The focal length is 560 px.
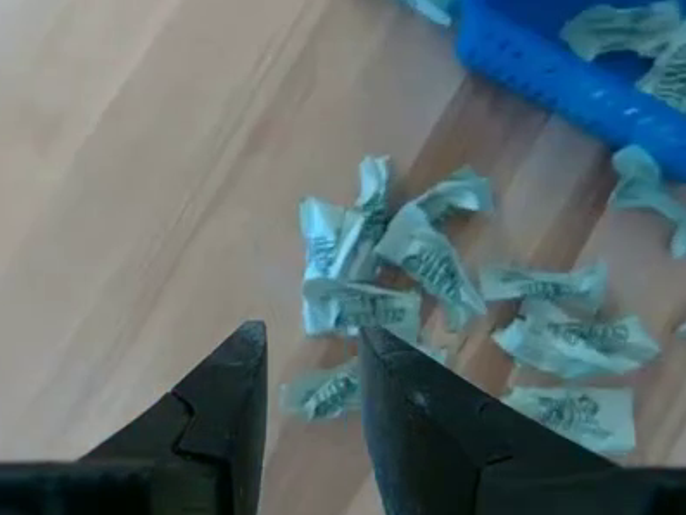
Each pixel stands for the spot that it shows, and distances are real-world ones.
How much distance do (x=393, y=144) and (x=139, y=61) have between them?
0.124 metres

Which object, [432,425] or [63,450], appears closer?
[432,425]

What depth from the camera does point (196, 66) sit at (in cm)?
25.3

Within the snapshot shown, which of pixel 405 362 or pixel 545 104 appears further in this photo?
pixel 545 104

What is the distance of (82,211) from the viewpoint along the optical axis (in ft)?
0.791

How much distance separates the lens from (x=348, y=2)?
264 millimetres

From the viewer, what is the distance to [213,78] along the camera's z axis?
0.831ft

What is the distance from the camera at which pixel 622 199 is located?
268mm

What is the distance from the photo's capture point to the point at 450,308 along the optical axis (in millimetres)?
254

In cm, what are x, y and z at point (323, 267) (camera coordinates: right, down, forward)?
(-0.9, 0.4, 24.6)

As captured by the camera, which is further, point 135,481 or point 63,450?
point 63,450

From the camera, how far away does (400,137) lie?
26.2 cm

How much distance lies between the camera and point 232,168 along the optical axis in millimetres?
251

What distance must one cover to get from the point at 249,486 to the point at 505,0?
0.859 feet

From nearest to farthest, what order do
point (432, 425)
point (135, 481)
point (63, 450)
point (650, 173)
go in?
point (135, 481) → point (432, 425) → point (63, 450) → point (650, 173)

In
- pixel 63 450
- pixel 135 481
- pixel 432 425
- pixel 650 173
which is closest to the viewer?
pixel 135 481

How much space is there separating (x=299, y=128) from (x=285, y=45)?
40 mm

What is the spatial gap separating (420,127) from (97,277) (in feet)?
0.533

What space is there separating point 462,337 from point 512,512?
20.6 centimetres

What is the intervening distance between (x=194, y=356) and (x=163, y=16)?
158 millimetres

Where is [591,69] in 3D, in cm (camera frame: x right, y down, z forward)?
(9.3, -7.1, 22.4)

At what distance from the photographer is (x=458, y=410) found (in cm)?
7.4

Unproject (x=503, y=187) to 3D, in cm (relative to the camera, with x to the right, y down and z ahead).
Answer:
(7.2, -3.2, 26.6)
